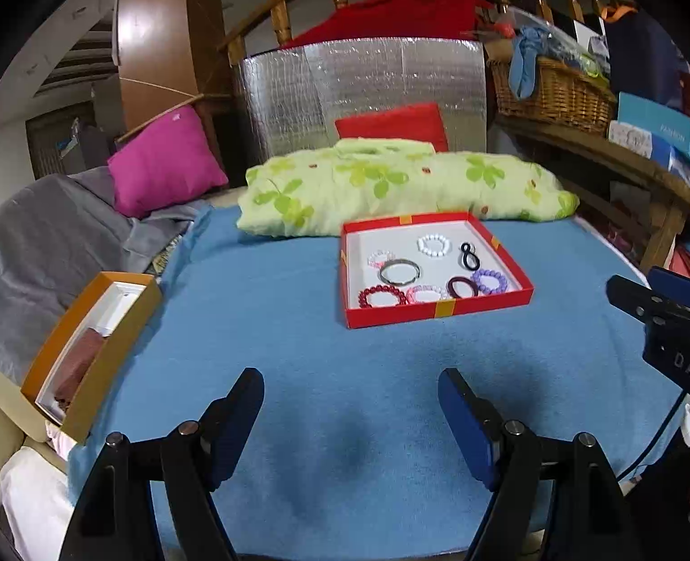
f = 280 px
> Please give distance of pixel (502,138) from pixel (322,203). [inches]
Around 38.8 in.
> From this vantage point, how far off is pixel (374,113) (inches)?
Around 37.4 in.
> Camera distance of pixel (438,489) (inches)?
Around 7.3 in.
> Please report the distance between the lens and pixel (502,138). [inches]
Around 38.1 in.
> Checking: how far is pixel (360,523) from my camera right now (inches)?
Around 6.9 in.
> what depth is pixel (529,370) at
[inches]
Around 9.9 in.
